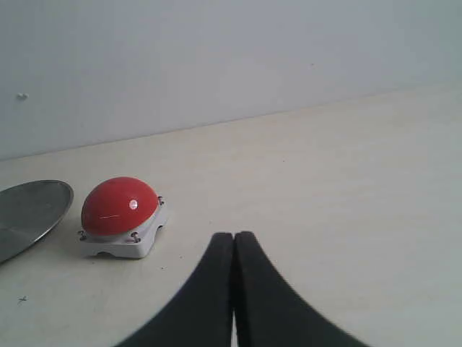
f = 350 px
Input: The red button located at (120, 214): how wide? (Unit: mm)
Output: 100 millimeters
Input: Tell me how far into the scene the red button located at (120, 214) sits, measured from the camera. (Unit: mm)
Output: 403 millimeters
